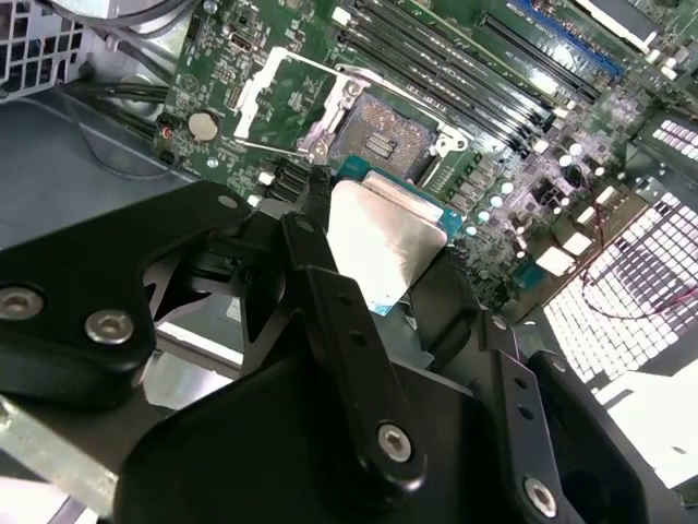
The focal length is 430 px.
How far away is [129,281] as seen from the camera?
0.228 feet

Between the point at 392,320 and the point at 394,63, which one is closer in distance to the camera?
the point at 394,63

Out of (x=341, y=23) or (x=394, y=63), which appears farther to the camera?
(x=394, y=63)

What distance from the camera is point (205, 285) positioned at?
10.2 centimetres

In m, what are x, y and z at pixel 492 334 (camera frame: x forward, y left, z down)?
(0.112, -0.038, 0.019)

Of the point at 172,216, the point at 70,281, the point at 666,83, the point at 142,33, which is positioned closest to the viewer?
the point at 70,281

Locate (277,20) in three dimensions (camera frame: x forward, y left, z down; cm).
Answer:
(26.4, 4.3, -14.7)

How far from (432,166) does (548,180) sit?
0.083 meters

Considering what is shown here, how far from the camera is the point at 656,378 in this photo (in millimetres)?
211

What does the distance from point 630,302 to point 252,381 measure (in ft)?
0.858

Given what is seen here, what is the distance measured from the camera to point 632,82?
26.3 centimetres

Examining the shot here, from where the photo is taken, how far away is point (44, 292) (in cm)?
6.1

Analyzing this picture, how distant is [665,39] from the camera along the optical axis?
0.250 meters

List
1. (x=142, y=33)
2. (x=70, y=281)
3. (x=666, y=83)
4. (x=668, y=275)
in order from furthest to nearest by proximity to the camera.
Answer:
(x=142, y=33), (x=668, y=275), (x=666, y=83), (x=70, y=281)

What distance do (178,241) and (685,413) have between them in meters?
0.569

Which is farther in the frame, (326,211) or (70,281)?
(326,211)

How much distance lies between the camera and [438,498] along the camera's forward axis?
65 mm

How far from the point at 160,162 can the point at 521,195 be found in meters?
0.265

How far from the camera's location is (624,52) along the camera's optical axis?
8.17 inches

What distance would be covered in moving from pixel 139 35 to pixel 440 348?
11.42 inches

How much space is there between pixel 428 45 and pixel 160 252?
0.239 metres

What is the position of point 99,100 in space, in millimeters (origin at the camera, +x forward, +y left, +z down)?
(313, 181, -116)

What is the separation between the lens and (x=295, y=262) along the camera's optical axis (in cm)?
9.4
